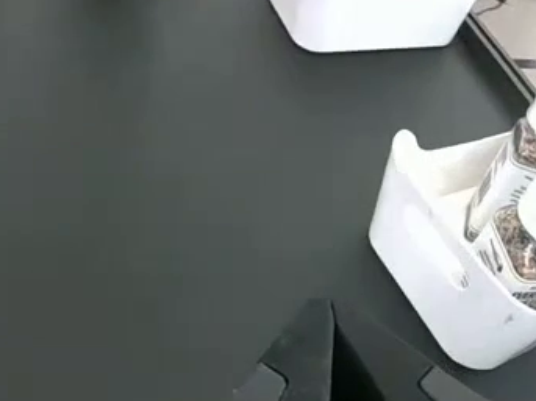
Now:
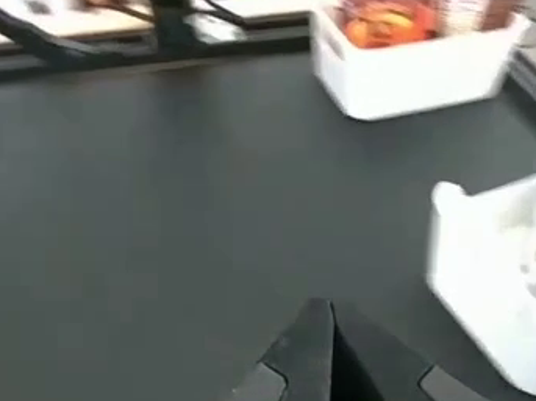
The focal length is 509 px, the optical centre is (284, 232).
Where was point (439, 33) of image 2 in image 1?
out of view
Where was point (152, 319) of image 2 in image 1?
[48, 253]
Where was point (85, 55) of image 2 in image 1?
out of view
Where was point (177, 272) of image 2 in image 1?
[83, 201]
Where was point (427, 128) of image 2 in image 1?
[379, 73]
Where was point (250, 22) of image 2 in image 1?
out of view
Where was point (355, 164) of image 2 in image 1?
[299, 101]
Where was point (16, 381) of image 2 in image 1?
out of view
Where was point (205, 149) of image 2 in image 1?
[130, 62]
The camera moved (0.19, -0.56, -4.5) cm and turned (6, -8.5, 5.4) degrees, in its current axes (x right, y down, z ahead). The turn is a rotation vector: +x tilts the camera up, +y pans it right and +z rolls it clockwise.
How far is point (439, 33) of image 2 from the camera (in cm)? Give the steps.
In image 1: out of view, so can't triangulate
Depth ≈ 53.4 cm
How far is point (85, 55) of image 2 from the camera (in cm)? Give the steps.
In image 1: out of view, so can't triangulate
Depth ≈ 59.8 cm
